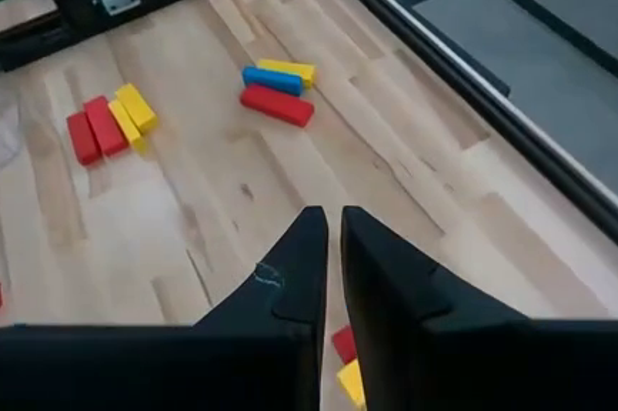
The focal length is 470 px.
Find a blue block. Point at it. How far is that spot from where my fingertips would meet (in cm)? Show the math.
Where the fingertips would meet: at (343, 229), depth ≈ 10.9 cm
Blue block: at (281, 82), depth ≈ 57.0 cm
Forward = object depth - fingertip depth = 57.0 - 10.9 = 46.1 cm
Right of the fingertips ≈ -3.1 cm
Down from the fingertips ≈ -10.2 cm
Distance = sqrt(forward^2 + right^2 + down^2) = sqrt(46.1^2 + (-3.1)^2 + (-10.2)^2) = 47.3 cm
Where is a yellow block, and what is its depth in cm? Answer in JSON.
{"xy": [143, 116], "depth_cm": 56.8}
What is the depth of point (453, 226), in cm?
46.3
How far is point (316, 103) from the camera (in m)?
0.575
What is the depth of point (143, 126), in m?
0.564
